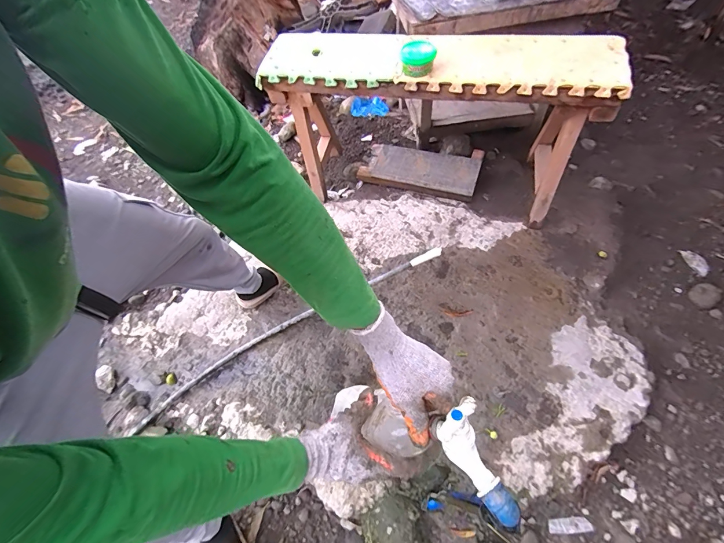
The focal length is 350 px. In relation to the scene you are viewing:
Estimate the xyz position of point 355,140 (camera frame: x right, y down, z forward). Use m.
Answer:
(-0.027, -0.592, 1.559)

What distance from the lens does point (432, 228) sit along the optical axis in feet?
4.00

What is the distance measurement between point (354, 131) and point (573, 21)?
2.895 ft

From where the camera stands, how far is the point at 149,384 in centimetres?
114.7

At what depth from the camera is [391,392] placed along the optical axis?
1.330ft

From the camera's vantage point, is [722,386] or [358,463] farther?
[722,386]

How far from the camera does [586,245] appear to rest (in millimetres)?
1137

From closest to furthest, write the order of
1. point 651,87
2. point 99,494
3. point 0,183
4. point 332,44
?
point 0,183 → point 99,494 → point 332,44 → point 651,87

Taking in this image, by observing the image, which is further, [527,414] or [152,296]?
[152,296]

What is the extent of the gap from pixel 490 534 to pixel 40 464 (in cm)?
87.9

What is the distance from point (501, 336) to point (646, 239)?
2.093 feet

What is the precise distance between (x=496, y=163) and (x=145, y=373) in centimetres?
148.8

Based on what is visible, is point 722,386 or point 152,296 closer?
point 722,386

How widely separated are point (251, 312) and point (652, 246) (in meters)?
1.36

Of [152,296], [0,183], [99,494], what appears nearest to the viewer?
[0,183]

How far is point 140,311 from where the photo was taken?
4.004 feet

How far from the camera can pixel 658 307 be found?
1.02m

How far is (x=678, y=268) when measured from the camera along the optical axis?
1093 millimetres

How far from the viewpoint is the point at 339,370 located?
105.4 centimetres

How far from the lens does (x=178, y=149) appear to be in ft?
0.89

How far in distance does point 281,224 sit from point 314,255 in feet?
0.14

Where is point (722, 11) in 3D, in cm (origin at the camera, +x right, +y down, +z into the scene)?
(190.6, -137.7, 182.7)

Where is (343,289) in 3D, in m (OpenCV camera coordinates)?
(-0.020, 0.019, 0.366)
